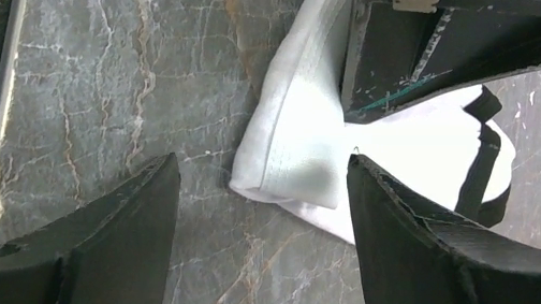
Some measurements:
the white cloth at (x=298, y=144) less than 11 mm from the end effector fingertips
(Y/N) N
